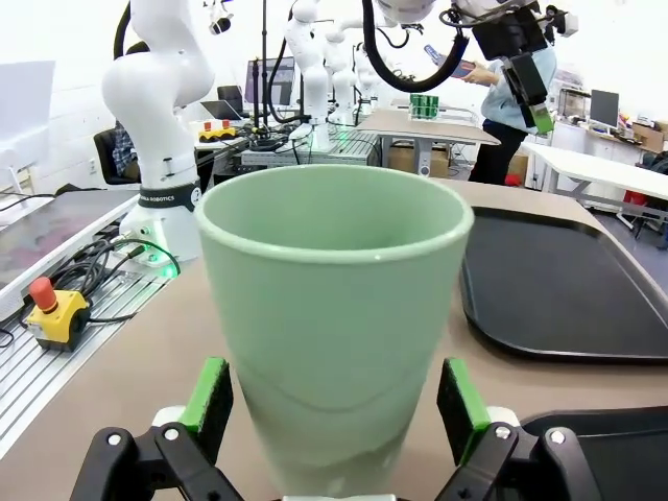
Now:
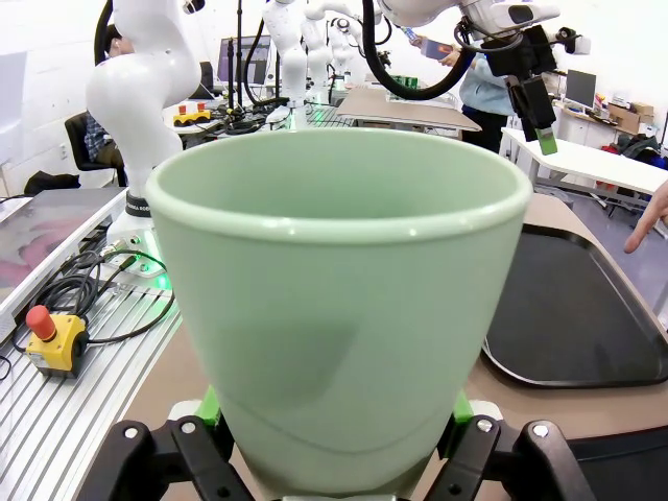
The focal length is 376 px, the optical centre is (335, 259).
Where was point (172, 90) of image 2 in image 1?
[184, 87]
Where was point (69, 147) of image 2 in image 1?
[98, 161]
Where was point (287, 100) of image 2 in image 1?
[309, 117]
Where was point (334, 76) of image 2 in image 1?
[360, 101]
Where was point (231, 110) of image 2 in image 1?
[256, 128]
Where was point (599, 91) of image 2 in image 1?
[623, 110]
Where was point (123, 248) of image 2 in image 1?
[133, 238]
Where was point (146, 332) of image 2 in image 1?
hidden
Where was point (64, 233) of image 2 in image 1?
[80, 225]
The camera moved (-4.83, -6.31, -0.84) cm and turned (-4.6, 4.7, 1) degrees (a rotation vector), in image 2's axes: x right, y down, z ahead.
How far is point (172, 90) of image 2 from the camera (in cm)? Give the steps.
Same point in image 1: (184, 87)
Lens distortion: too large to triangulate
Estimated depth ≈ 55.2 cm
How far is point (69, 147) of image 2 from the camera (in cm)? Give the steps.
Same point in image 1: (98, 161)
Lens distortion: too large to triangulate
Estimated depth ≈ 235.4 cm
